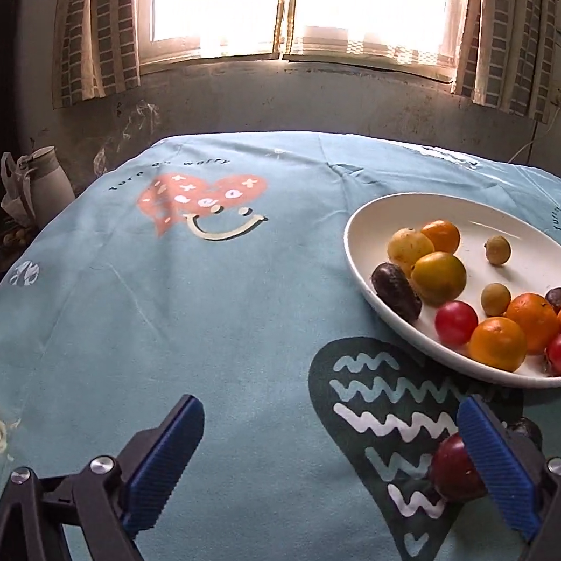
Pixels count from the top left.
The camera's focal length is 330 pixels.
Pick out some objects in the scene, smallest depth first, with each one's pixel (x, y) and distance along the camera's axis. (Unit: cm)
- dark purple fruit: [452, 472], 13.2 cm
- dark purple fruit: [525, 426], 14.1 cm
- yellow round fruit: [499, 343], 17.4 cm
- orange tangerine: [537, 317], 19.8 cm
- red cherry tomato: [455, 322], 20.1 cm
- dark purple fruit: [390, 283], 20.7 cm
- yellow round fruit: [439, 278], 22.6 cm
- yellow round fruit: [495, 299], 23.0 cm
- yellow round fruit: [406, 246], 25.1 cm
- yellow round fruit: [444, 236], 27.3 cm

